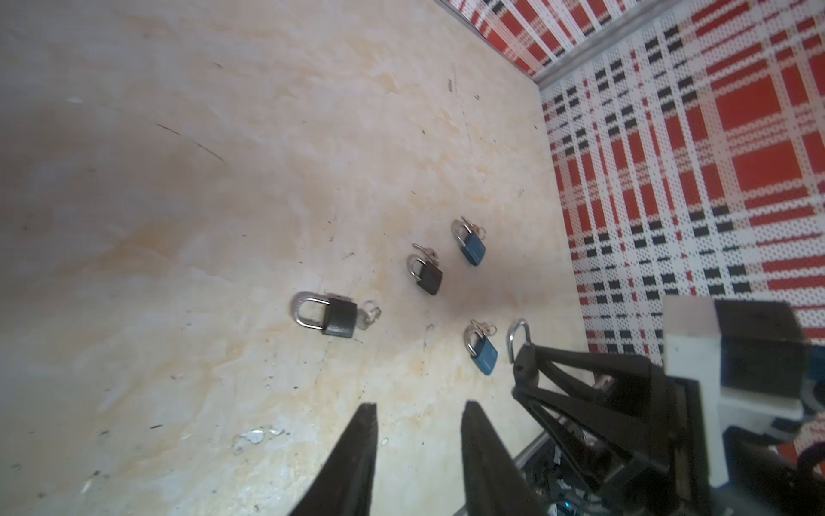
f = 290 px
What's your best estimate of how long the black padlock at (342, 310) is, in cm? Around 5.7 cm
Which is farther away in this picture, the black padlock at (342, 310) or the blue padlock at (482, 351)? The blue padlock
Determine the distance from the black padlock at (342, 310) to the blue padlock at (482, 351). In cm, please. Around 21.5 cm
